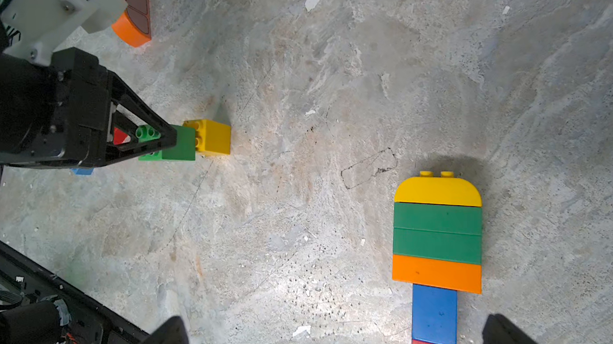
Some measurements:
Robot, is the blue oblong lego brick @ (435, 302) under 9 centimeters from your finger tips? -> No.
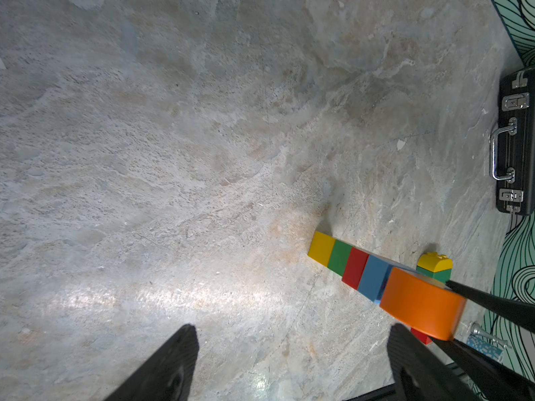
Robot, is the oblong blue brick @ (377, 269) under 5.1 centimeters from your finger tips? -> No.
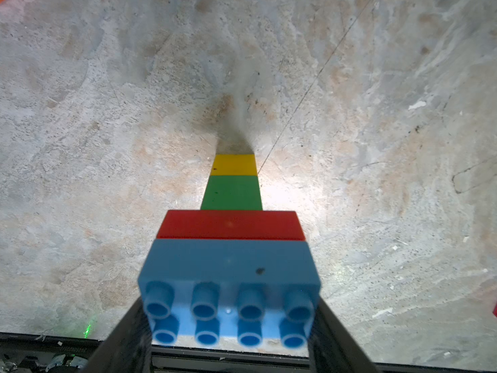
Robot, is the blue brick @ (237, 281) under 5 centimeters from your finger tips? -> Yes.
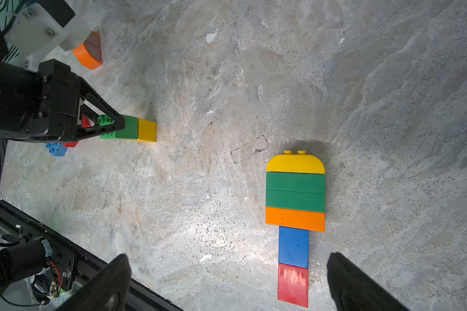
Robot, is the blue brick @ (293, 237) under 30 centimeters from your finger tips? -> Yes.
